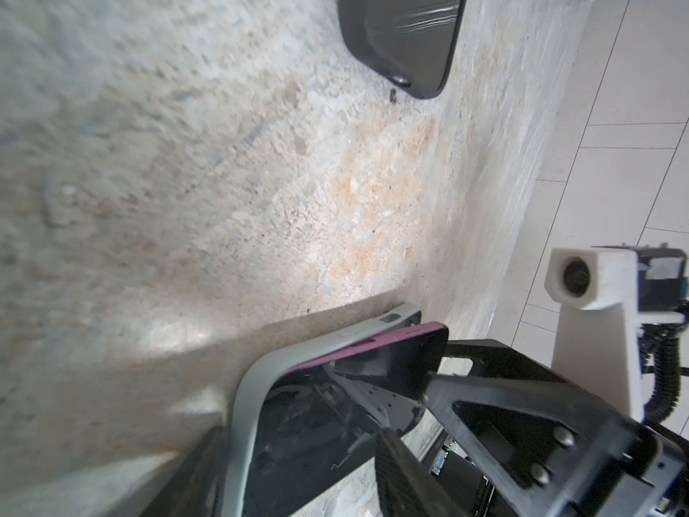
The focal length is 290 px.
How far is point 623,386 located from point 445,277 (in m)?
0.13

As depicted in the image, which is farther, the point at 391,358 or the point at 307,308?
the point at 391,358

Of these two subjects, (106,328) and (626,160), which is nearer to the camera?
(106,328)

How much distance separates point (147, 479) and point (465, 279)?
326mm

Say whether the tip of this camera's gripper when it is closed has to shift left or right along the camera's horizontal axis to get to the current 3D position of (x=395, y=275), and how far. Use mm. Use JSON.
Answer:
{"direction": "right", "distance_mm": 43}

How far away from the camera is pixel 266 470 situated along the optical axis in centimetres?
9.5

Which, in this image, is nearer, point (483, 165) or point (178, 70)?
point (178, 70)

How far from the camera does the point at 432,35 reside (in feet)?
0.41

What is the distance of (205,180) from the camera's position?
0.220 ft

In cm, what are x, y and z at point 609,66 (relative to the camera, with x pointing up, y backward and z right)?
(31.9, -61.6, 46.7)

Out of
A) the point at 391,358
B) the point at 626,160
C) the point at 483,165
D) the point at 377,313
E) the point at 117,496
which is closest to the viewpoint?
the point at 117,496

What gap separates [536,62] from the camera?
336mm

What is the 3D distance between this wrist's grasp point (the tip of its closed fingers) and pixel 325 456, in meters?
0.04

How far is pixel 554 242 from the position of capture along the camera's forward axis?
65.5cm

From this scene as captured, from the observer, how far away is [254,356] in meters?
0.09

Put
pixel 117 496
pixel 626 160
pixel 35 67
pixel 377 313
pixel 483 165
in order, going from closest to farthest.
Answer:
pixel 35 67, pixel 117 496, pixel 377 313, pixel 483 165, pixel 626 160

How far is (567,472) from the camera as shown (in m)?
0.15

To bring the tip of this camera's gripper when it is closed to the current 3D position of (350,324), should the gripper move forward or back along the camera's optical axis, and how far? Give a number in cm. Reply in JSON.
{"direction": "forward", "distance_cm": 5.6}

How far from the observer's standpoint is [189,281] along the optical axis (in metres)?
0.07

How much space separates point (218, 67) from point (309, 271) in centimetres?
6.5

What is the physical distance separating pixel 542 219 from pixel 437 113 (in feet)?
1.98

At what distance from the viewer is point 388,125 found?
13.1 centimetres

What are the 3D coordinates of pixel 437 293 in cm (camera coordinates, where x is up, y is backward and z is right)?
(-2.9, -26.2, 7.8)

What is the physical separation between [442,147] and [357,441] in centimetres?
16.3

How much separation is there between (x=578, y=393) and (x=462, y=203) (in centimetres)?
14.3

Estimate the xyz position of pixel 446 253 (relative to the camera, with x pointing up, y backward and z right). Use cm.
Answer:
(0.2, -25.2, 8.1)

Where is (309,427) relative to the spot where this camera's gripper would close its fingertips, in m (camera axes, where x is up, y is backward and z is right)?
(-0.006, -0.020, 0.000)
